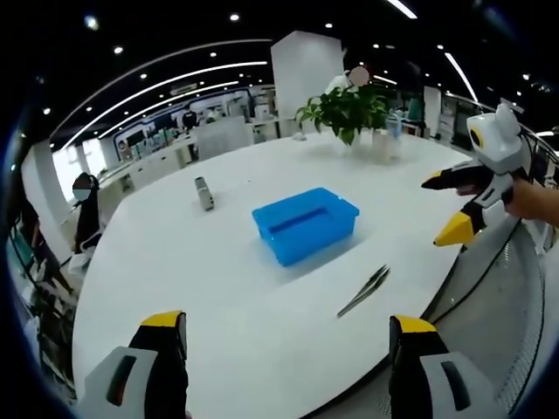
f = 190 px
Would you say the tweezers at (364, 291) sits under 200 mm away from the camera? (Y/N)
N

Guess how far the point at (353, 350) is from the lens. [mm] Just the number.
182

Guess how far the point at (298, 190) is from the lens. [mm] Just the number.
514

From this vantage point, how far off is the point at (350, 175) (mm)? Just the number.
567

How far back from the lens is the point at (240, 337) (mm)? Just the number.
211

